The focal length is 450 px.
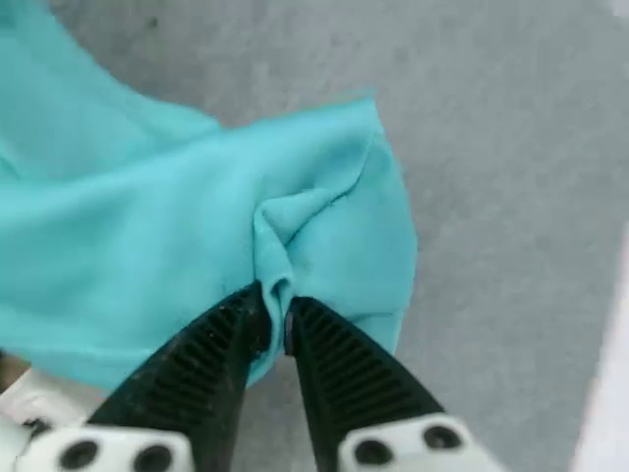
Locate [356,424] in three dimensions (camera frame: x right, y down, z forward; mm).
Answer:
(9, 37, 84)

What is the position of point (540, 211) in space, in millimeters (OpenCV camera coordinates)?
(191, -15, 371)

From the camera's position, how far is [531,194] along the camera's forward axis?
0.367 meters

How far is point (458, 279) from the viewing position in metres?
0.339

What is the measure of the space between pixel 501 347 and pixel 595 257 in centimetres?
13.0

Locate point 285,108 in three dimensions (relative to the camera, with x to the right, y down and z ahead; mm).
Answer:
(-15, -77, 282)

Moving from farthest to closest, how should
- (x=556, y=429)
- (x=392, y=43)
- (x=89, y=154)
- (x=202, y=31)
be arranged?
(x=556, y=429) > (x=392, y=43) > (x=202, y=31) > (x=89, y=154)

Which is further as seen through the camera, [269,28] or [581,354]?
[581,354]

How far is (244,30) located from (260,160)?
0.152 meters

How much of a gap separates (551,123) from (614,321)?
7.64 inches

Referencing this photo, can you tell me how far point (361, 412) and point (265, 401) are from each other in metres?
0.209

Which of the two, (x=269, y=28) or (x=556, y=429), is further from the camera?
(x=556, y=429)

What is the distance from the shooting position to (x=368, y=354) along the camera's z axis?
103mm

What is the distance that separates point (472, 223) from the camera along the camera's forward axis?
34.3cm

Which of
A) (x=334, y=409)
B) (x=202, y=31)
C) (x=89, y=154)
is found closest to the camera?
(x=334, y=409)

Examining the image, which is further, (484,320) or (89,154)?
(484,320)

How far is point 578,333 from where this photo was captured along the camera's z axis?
393 millimetres

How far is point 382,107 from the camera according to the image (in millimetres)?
310

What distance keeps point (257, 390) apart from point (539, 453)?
0.263 metres

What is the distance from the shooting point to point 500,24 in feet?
1.156

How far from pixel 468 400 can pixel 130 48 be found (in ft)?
1.095

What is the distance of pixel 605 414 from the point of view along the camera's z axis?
1.347 feet

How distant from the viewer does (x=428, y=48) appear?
0.326 m
